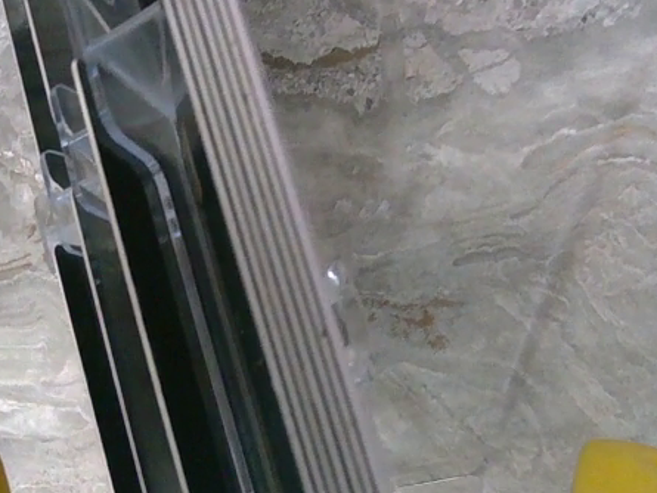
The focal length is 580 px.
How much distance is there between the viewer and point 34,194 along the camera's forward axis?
20.3 centimetres

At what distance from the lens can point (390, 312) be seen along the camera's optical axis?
0.165 metres

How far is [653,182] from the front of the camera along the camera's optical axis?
0.147 m

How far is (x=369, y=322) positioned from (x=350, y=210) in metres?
0.033

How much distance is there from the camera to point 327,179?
0.562 feet

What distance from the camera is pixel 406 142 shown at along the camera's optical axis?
165mm

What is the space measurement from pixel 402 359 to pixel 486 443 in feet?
0.101

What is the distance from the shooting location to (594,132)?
0.152 m

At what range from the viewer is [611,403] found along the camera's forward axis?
14.8 cm

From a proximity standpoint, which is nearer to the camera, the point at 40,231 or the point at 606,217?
the point at 606,217

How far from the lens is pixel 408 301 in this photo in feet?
0.536

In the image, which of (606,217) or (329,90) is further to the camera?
(329,90)

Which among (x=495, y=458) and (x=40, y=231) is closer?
(x=495, y=458)

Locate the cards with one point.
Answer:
(254, 269)

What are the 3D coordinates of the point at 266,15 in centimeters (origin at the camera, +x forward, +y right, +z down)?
(17.9, -1.9, -7.2)

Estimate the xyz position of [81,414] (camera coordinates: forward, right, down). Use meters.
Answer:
(0.194, -0.086, 0.058)

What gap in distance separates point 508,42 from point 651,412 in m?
0.101
